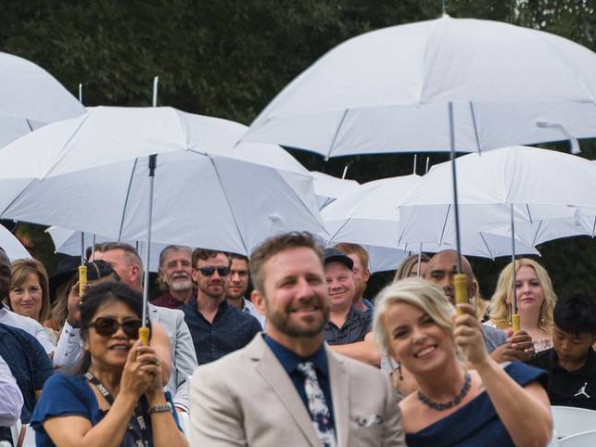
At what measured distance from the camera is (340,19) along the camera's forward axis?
30.0 meters

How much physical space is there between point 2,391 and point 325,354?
2.70 metres

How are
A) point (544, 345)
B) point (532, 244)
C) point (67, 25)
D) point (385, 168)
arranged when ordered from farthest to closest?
point (385, 168), point (67, 25), point (532, 244), point (544, 345)

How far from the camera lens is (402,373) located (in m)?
9.74

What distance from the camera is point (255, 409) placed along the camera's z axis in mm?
7978

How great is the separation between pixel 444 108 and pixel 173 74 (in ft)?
56.9

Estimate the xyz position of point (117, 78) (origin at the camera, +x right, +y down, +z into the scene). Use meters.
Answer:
(-2.00, -1.61, 26.18)

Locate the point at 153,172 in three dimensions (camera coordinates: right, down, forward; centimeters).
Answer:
(-64, -22, 1049)

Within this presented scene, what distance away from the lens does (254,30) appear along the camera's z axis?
30233 mm

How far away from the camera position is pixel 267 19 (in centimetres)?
3029

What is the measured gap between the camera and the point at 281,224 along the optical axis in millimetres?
11452

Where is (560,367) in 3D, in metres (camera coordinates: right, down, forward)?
(1.48, 0.82, 13.36)

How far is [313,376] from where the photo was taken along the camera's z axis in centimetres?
825

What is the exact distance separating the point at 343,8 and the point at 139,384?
69.7 ft

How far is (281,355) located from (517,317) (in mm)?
4673

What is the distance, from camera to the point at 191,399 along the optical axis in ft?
27.1

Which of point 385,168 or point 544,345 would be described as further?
point 385,168

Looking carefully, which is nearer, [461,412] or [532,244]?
[461,412]

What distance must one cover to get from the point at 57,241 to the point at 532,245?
12.6ft

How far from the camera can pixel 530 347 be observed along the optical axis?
1221 cm

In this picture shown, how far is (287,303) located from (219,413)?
47 cm

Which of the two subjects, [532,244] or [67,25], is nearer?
[532,244]

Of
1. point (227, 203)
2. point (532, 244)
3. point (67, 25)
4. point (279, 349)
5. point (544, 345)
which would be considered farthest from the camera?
point (67, 25)
